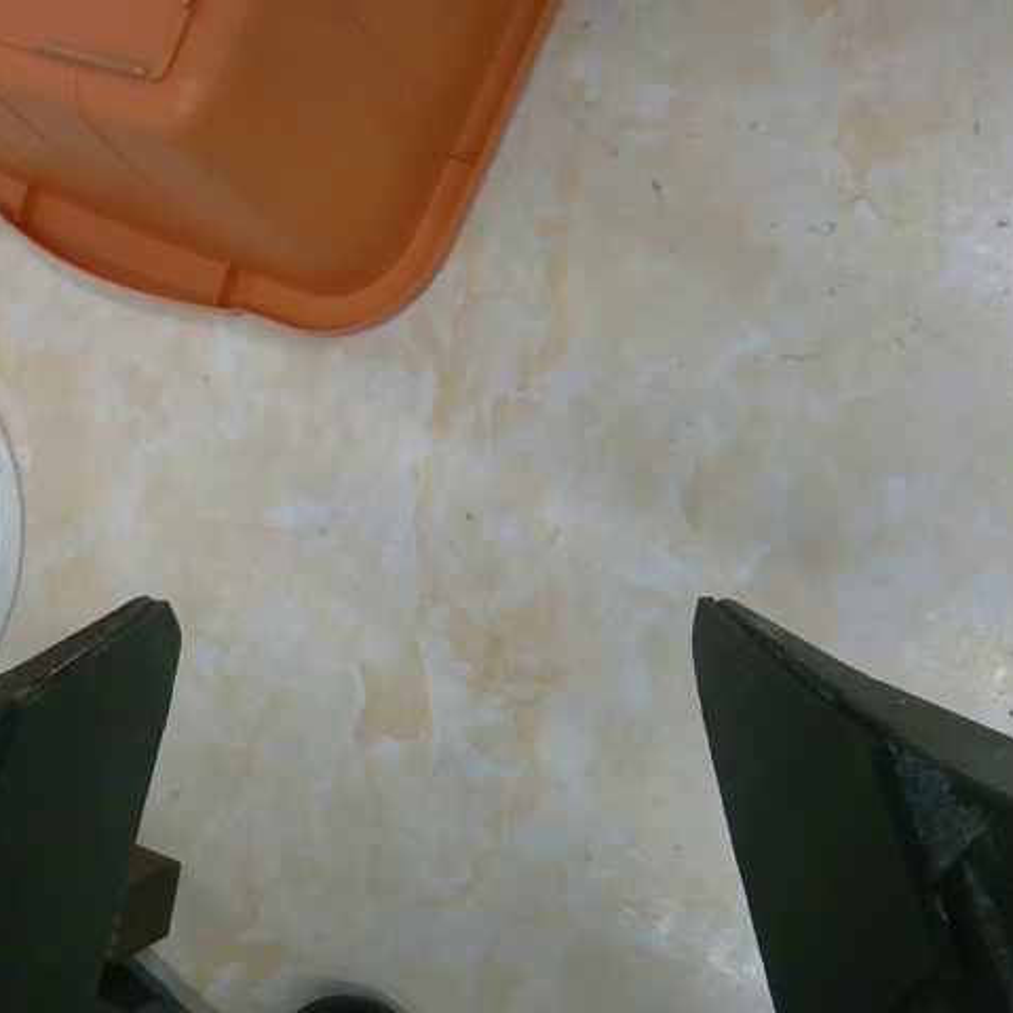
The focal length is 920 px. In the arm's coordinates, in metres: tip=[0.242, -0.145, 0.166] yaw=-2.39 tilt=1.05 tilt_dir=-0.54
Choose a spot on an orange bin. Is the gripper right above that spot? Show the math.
Orange bin: at (226, 146)
Going straight down, the gripper lands at: (640, 618)
Error right in the image: about -0.091 m
Error up in the image: about 0.131 m
Image right, in the arm's axes = (cos(yaw), sin(yaw)) = (cos(-2.39), sin(-2.39)) = (-0.731, -0.683)
Image up, in the arm's axes = (-sin(yaw), cos(yaw)) = (0.683, -0.731)
Move = error right * image right + error up * image up = -0.091 * (-0.731, -0.683) + 0.131 * (0.683, -0.731) = (0.156, -0.034) m
New position = tip + move = (0.242, -0.145) + (0.156, -0.034) = (0.398, -0.179) m
Distance to move = sqrt(0.156^2 + (-0.034)^2) = 0.160 m
Lined up (within 0.02 m)? 0.160 >= 0.02, so no
